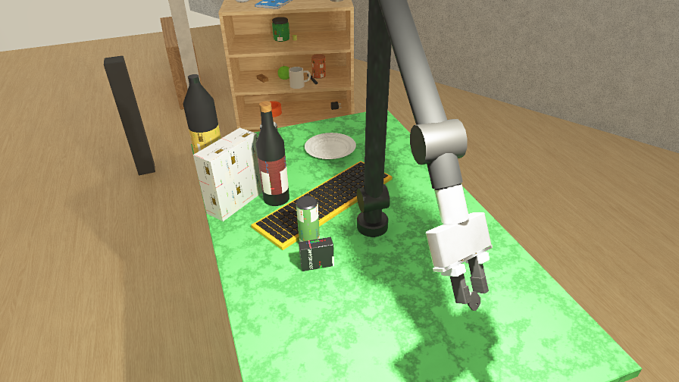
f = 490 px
Can you tell how far the plate at column 330, row 145 is from the camera in centimetres? No need to be exact. Say it as you would aloud.
One hundred sixty-four centimetres.
Can you tell how far the can at column 308, row 218 is from the camera in centimetres? No need to be exact. Say it as you would aloud.
One hundred eighteen centimetres.
Can you tell how far the keyboard at column 329, row 203 is from the camera in centimetres? No need to be exact. Say it as you would aloud.
One hundred thirty-six centimetres.
Can you tell how far the box at column 316, row 254 is from the camera in centimetres? No need to be exact. Say it as you would aloud.
One hundred fifteen centimetres.
Can you tell how far point column 247, row 200 is from the camera in centimetres? No need to be exact. Say it as you would aloud.
One hundred thirty-nine centimetres.
Can you tell how far point column 269, row 214 is from the camera in centimetres? No need to be exact. Say it as you would aloud.
One hundred thirty-three centimetres.
Determine whether point column 203, row 189 is positioned farther from the camera than point column 192, row 275. True or false?
False.
Determine whether point column 334, row 222 is located at a distance greater than 100 centimetres from the camera. True or false?
True.
